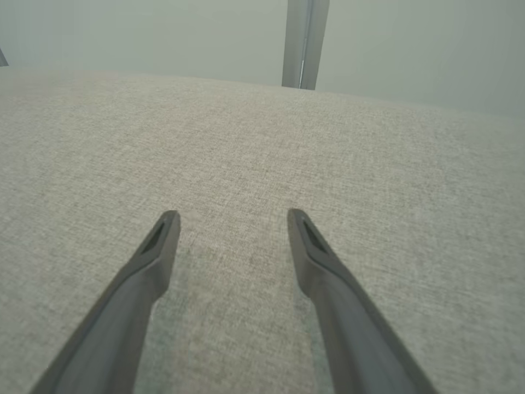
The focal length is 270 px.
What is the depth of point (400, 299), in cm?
9.8
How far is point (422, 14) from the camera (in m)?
0.423
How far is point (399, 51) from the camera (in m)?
0.467
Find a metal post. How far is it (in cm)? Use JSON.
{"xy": [305, 44], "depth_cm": 52.5}
